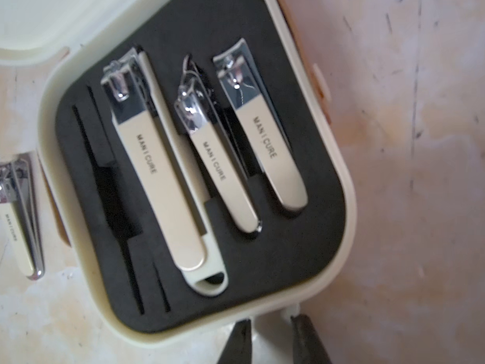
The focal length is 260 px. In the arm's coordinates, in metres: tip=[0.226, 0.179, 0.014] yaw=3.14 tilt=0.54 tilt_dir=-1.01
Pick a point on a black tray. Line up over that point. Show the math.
Black tray: pixel (298, 252)
Going straight down, the gripper lands at: (275, 331)
Offset right in the picture ~ 0.011 m
Offset up in the picture ~ 0.032 m
Picture right, in the arm's axes = (cos(yaw), sin(yaw)) = (cos(3.14), sin(3.14)) = (-1.000, 0.002)
Picture up, in the arm's axes = (-sin(yaw), cos(yaw)) = (-0.002, -1.000)
Move = offset right * picture right + offset up * picture up = 0.011 * (-1.000, 0.002) + 0.032 * (-0.002, -1.000) = (-0.011, -0.032) m
New position = tip + move = (0.226, 0.179) + (-0.011, -0.032) = (0.215, 0.147) m
Distance to move = sqrt((-0.011)**2 + (-0.032)**2) = 0.034 m
Lined up before moving (within 0.02 m)? 0.034 >= 0.02, so no
